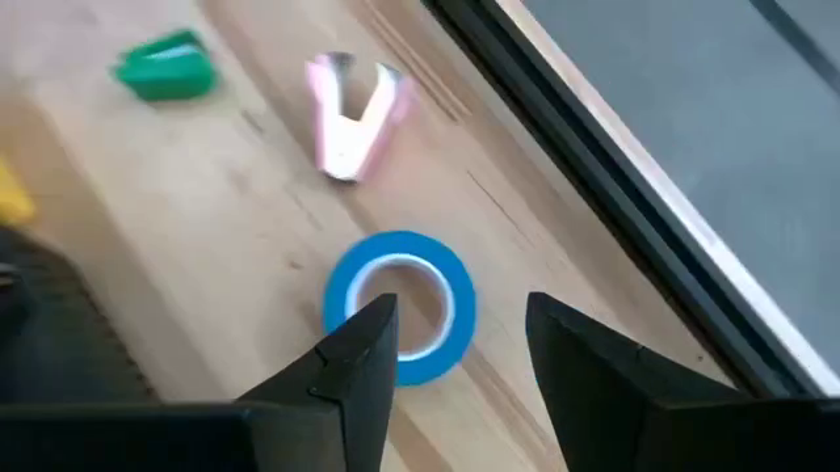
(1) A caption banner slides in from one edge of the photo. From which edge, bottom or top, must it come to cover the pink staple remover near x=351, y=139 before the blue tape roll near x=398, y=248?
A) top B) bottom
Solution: A
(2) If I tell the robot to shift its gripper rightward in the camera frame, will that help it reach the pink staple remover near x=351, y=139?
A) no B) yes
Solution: A
